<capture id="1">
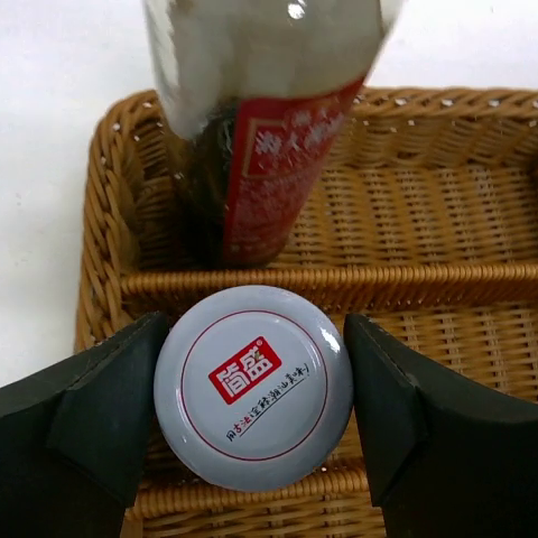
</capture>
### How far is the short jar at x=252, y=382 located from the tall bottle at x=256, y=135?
About 6.8 cm.

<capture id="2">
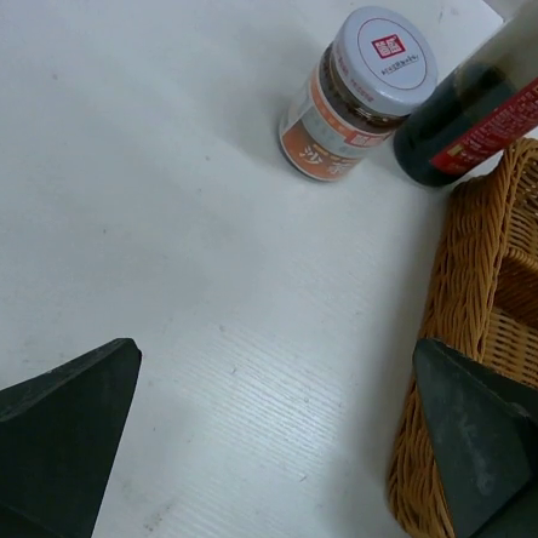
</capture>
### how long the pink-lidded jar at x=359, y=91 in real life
About 10.8 cm.

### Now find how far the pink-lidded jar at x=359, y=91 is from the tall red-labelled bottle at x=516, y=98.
About 10.1 cm.

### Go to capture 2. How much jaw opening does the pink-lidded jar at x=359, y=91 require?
About 5.8 cm.

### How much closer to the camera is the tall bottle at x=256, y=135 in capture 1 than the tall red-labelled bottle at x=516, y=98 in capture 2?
16.0 cm.

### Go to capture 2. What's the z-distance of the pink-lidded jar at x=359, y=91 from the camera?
About 24.9 cm.

